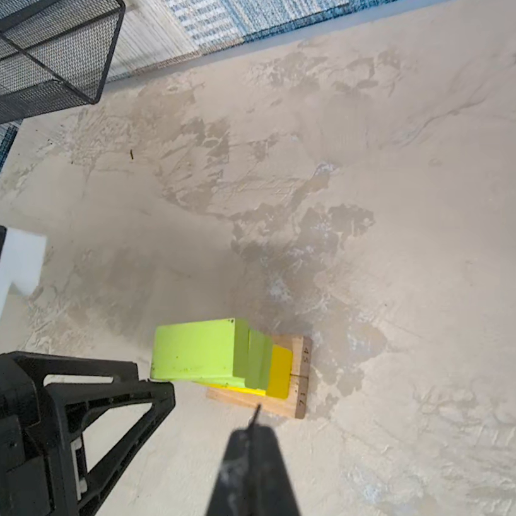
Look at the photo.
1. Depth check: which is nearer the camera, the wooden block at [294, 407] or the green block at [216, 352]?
the green block
